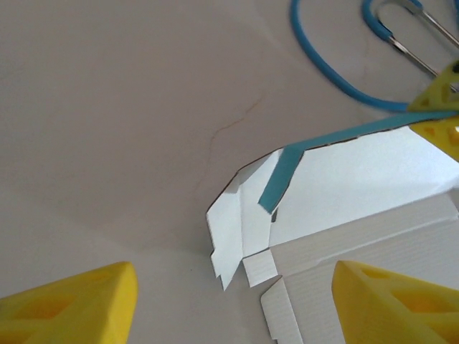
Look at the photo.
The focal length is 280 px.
The blue stethoscope located at (325, 71) would end up on which side, right or left, if the picture were turned through 180°? Answer in JSON.
=> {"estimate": "left"}
Suppose a fan blew on the blue stethoscope located at (325, 71) from the side that faces away from the centre of the picture. Which way would it get pushed, left or right? Answer in JSON.
=> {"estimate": "left"}
